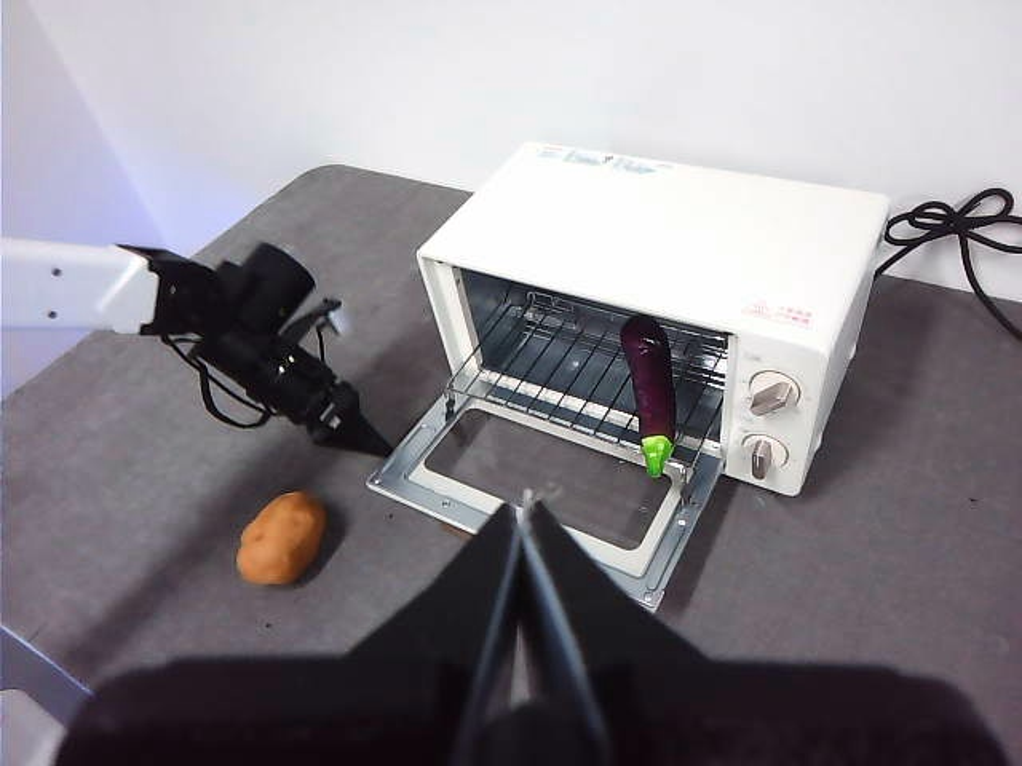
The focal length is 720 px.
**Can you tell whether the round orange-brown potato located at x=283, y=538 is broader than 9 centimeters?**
No

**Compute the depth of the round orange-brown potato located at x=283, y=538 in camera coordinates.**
63.4 centimeters

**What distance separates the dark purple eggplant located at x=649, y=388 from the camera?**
61.0 centimeters

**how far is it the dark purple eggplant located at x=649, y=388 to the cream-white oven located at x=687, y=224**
14.9 centimeters

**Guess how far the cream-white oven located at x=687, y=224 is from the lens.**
62.7 centimeters

